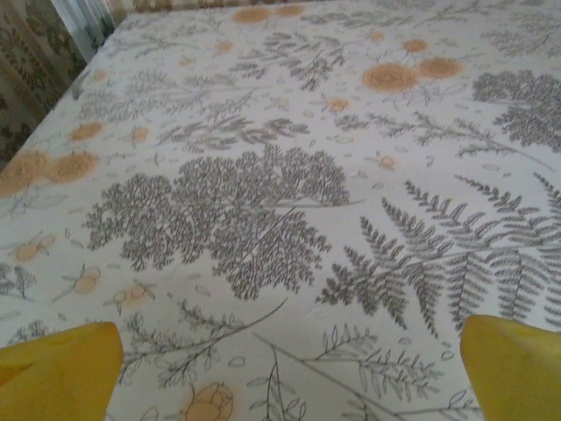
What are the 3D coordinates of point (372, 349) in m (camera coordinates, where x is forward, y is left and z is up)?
(0.144, -0.038, -0.059)

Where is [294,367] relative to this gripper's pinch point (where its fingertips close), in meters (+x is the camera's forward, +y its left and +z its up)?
(0.049, -0.003, -0.031)

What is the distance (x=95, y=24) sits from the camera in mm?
410

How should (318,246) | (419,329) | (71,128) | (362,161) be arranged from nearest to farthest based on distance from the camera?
(419,329)
(318,246)
(362,161)
(71,128)

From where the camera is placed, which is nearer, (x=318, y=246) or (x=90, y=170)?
(x=318, y=246)

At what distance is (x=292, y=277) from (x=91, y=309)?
0.101 meters

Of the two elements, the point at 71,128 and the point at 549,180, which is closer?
the point at 549,180

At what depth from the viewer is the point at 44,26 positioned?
1.188ft

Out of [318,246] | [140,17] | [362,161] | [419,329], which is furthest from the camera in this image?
[140,17]

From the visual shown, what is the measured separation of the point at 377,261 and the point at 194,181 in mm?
122

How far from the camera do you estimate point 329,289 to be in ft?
0.534

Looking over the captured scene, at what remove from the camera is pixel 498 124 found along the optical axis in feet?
0.726

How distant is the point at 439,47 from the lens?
0.940ft

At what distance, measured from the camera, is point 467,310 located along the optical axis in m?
0.150

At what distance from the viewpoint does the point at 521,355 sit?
7.1cm

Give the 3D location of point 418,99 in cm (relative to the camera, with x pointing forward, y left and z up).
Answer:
(24.5, -9.8, 8.1)

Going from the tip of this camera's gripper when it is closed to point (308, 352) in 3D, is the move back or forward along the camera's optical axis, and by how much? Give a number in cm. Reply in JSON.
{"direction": "forward", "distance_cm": 5.2}

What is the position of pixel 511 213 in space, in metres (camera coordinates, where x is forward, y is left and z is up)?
(0.179, -0.120, -0.001)

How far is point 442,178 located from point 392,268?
69mm

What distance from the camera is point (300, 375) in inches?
5.54

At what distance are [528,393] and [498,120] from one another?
0.670 ft

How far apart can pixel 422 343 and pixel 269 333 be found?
6.5 cm

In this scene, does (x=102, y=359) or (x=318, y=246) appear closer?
(x=102, y=359)

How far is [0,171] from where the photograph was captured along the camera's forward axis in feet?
1.000

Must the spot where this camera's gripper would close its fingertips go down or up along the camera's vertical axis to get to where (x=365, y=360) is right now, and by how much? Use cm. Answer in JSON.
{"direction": "down", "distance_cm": 2.8}

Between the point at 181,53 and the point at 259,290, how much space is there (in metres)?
0.262

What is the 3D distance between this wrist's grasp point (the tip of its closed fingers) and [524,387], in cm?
5.4
